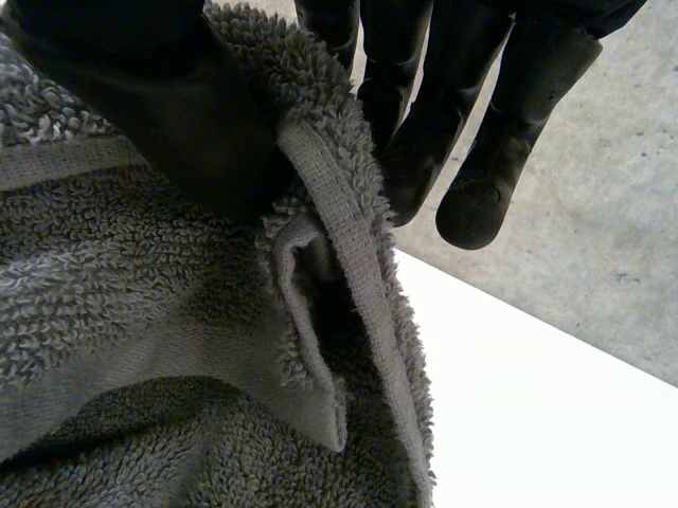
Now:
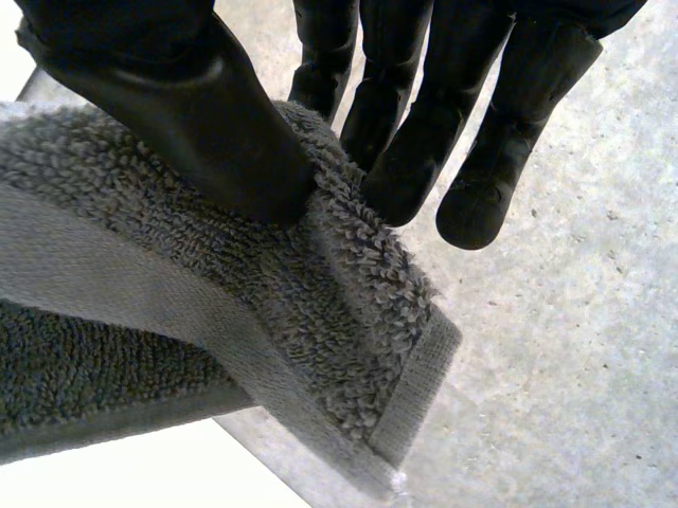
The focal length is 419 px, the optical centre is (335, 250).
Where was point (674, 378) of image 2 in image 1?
out of view
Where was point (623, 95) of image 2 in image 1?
out of view
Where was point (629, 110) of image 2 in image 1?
out of view
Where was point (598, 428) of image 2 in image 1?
out of view
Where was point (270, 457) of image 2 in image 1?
[491, 283]
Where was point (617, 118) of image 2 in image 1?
out of view
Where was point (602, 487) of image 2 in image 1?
out of view
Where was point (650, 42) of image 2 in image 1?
out of view
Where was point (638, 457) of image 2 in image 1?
out of view
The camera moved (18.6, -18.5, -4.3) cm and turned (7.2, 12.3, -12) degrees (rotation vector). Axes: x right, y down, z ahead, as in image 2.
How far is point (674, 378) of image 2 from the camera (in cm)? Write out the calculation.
Match in image 1: out of view, so can't triangulate
Depth ≈ 58.6 cm
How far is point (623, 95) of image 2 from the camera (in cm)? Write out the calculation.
Match in image 1: out of view, so can't triangulate
Depth ≈ 61.4 cm
